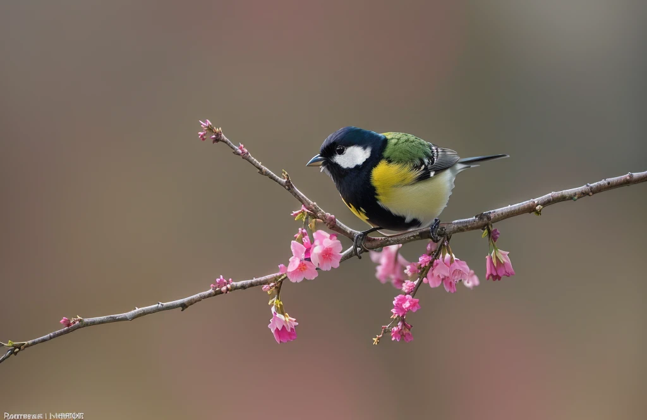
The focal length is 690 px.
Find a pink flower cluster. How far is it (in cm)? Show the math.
Position in the image: (316, 255)
Edge pixels: (281, 272), (338, 240)
Size in the image = √((338 - 281)² + (272 - 240)²) = 65 px
True size ≈ 3.3 cm
Depth = focal length × true size / size in the image = 690 × 3.3 / 65 = 35.0 cm
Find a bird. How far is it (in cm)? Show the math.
Position in the image: (392, 179)
Edge pixels: (308, 163), (508, 155)
Size in the image = √((508 - 308)² + (163 - 155)²) = 200 px
True size ≈ 12.5 cm
Depth = focal length × true size / size in the image = 690 × 12.5 / 200 = 43.1 cm
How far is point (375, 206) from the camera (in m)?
0.42
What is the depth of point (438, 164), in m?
0.45
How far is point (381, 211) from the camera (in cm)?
42.0
